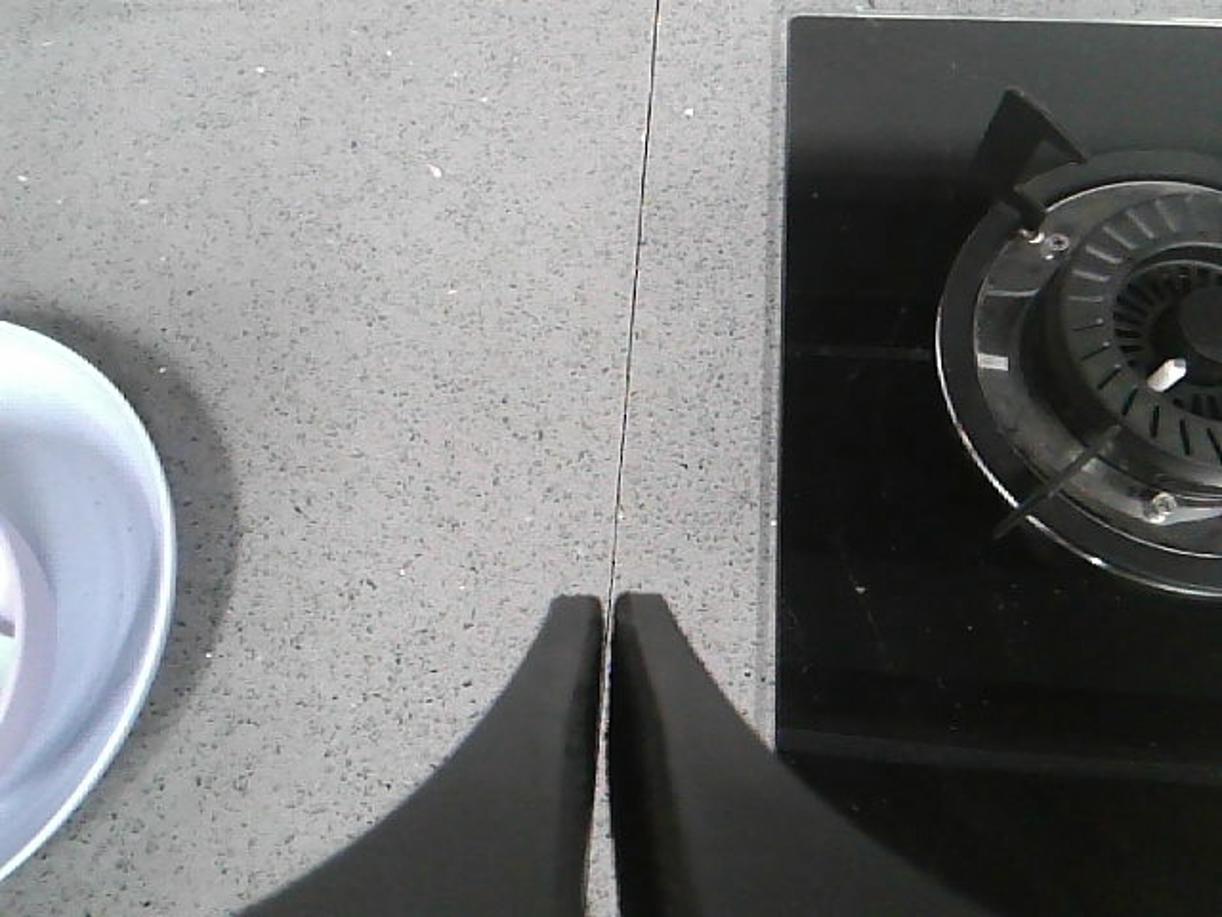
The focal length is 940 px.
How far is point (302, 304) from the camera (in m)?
0.399
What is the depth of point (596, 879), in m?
0.304
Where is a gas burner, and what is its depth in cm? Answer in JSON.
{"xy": [1079, 316], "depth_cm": 33.2}
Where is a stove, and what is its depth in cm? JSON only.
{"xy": [999, 583], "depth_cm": 33.1}
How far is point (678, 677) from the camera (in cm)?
9.4
